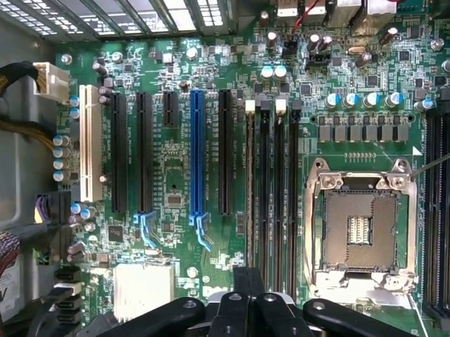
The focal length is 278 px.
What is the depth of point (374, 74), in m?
0.195
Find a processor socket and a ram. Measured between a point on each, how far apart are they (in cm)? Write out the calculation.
Processor socket: at (360, 228), depth ≈ 19.8 cm
Ram: at (249, 182), depth ≈ 20.3 cm
Offset across the image ≈ 8.6 cm
Depth offset = 20.3 − 19.8 = 0.5 cm
Distance = √(offset across the image² + depth offset²) = √(8.6² + 0.5²) = 8.6 cm
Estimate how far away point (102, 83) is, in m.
0.213
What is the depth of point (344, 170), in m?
0.199
